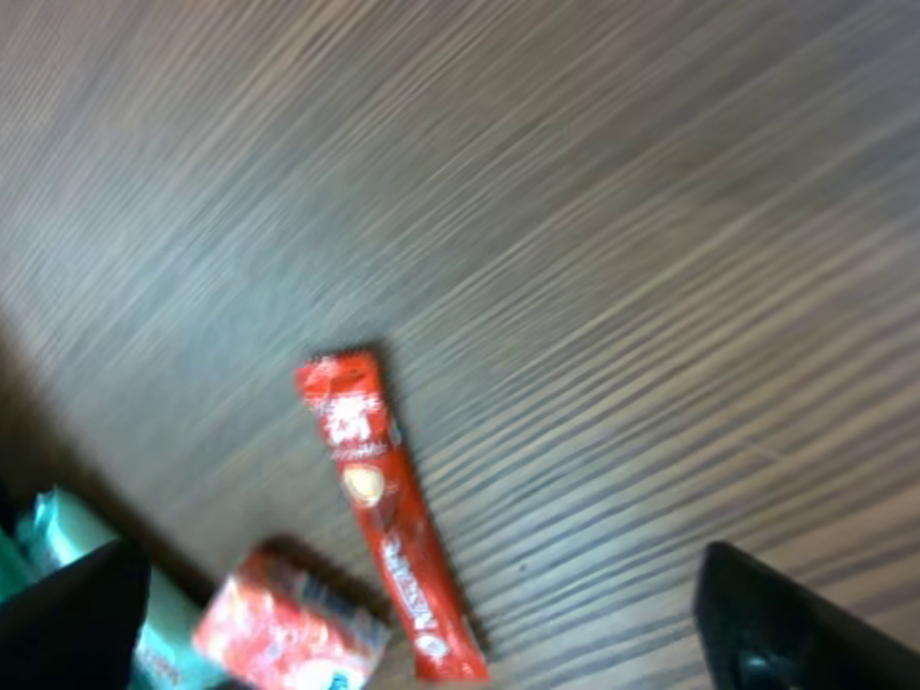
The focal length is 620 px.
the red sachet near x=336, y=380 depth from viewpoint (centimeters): 23.0
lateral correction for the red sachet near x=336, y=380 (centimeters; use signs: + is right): -3.2
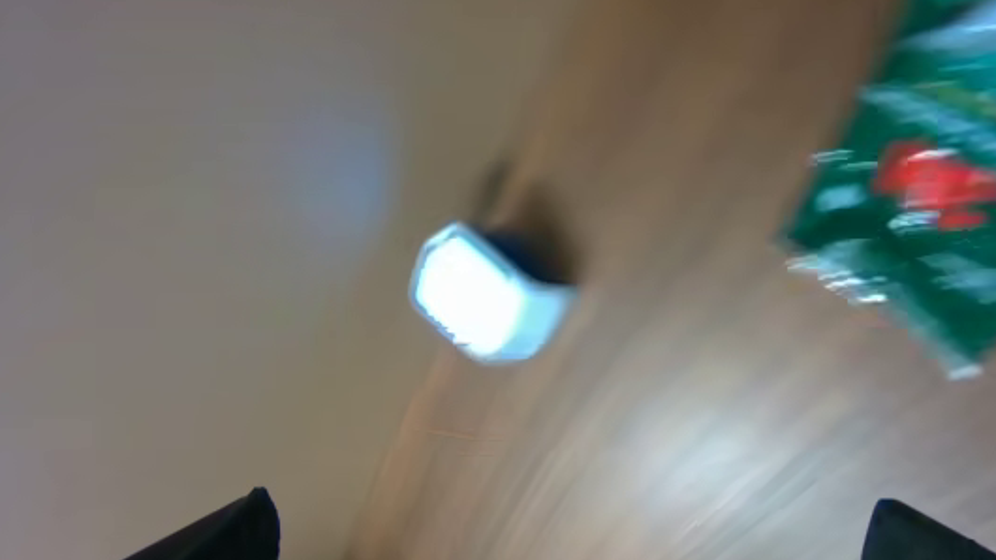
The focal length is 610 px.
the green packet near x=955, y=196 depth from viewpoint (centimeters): 31.3
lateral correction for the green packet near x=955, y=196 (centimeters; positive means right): 19.7
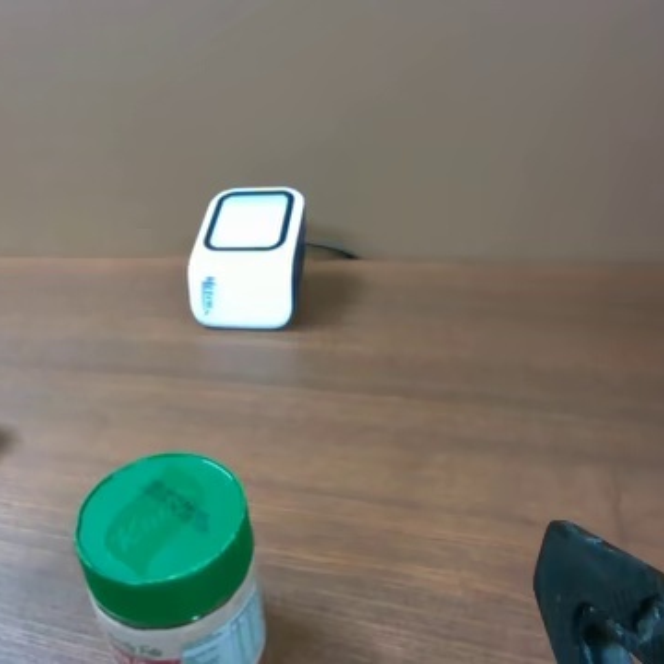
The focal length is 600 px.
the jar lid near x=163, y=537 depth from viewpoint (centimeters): 21.3
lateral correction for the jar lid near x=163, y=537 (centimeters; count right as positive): -3.1
